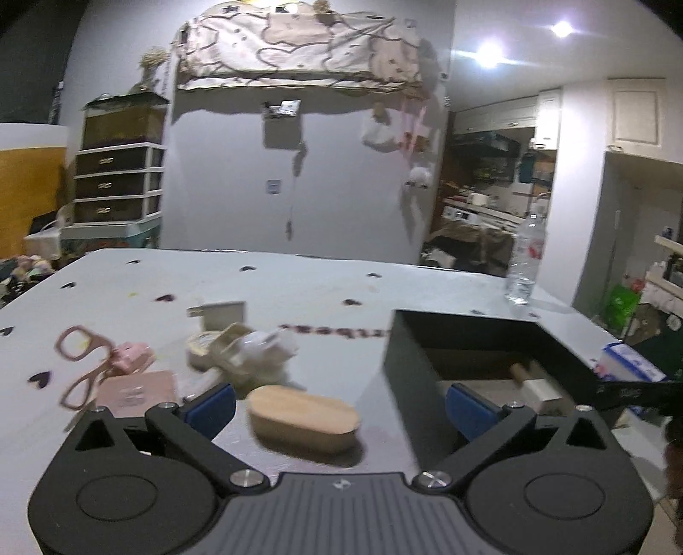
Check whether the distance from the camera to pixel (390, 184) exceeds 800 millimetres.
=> Yes
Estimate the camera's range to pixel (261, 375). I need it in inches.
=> 10.8
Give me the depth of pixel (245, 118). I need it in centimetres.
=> 103.0
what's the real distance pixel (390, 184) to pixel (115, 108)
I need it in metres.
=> 1.147
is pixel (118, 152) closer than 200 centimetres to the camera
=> Yes
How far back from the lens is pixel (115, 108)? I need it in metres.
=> 0.761
